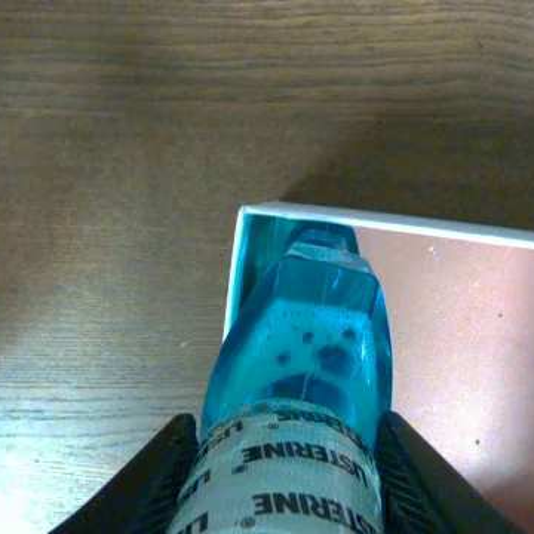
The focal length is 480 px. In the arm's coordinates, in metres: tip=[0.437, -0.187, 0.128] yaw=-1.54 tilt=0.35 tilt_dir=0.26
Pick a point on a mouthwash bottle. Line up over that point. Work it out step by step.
Mouthwash bottle: pixel (282, 479)
Going straight down, the gripper lands at: (314, 306)
Error right in the picture ≈ 0.002 m
Error up in the picture ≈ 0.006 m (as if seen from straight overhead; perspective puts the point's pixel below the landing spot)
Picture right, in the arm's axes = (cos(yaw), sin(yaw)) = (cos(-1.54), sin(-1.54)) = (0.031, -1.000)
Picture up, in the arm's axes = (-sin(yaw), cos(yaw)) = (1.000, 0.031)
Move = error right × picture right + error up × picture up = 0.002 × (0.031, -1.000) + 0.006 × (1.000, 0.031) = (0.006, -0.002) m
Target = tip + move = (0.437, -0.187) + (0.006, -0.002) = (0.443, -0.189) m
Length of the move = √(0.006² + (-0.002)²) = 0.006 m
Lined up already (within 0.02 m)? 0.006 < 0.02, so yes
